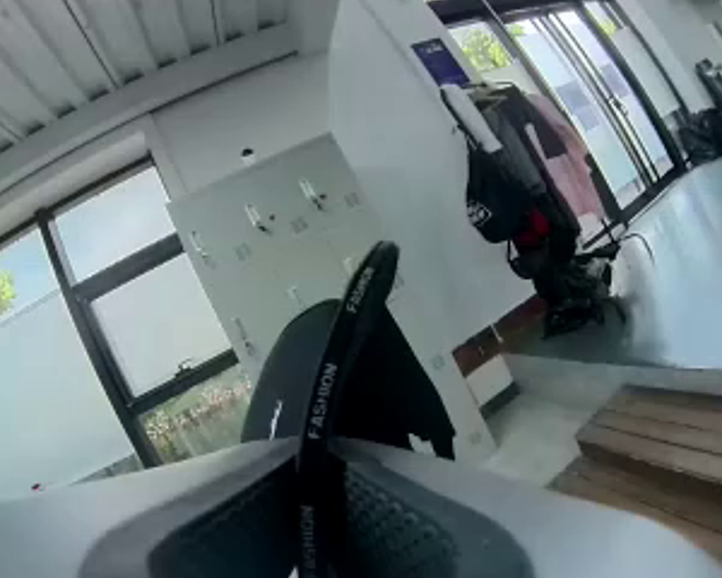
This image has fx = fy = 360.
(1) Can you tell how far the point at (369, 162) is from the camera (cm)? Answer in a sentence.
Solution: From the viewpoint of this photo, the point at (369, 162) is 229 cm away.
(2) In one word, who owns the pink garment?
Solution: Unknown
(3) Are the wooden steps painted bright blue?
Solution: No, they're brown.
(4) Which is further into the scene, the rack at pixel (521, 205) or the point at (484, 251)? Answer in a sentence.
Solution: Depth comparison of the rack at pixel (521, 205) and the point at (484, 251): the farther is the point at (484, 251).
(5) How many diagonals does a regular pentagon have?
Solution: A regular pentagon has five diagonals.
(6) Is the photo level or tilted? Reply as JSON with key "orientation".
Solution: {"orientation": "tilted"}
